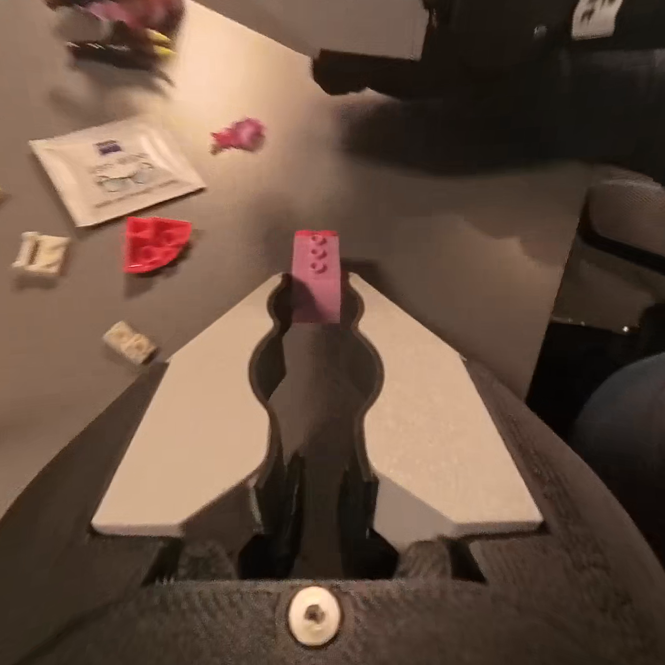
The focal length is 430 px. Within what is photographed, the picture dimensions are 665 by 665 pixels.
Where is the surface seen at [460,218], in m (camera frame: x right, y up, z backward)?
(0.065, 0.058, -0.220)

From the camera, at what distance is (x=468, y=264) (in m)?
0.207

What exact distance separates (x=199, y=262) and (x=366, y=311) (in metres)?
0.092

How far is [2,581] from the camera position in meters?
0.056

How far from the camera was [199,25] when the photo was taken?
0.238 meters

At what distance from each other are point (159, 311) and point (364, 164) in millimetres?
128

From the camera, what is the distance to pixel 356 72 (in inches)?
6.14

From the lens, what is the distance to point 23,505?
2.56 inches

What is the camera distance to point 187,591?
0.053m

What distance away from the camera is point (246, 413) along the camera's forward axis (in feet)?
0.269

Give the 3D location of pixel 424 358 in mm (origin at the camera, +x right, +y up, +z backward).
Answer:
(21, -6, -97)

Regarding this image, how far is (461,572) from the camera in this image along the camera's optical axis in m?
0.064

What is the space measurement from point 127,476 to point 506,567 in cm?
5.9

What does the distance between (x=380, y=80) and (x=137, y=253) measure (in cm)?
11.5

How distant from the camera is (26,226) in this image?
0.542ft

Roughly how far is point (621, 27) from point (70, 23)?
249 millimetres

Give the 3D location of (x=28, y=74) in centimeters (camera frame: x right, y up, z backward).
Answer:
(-14.3, 12.2, -19.6)

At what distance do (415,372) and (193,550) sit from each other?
0.178 ft
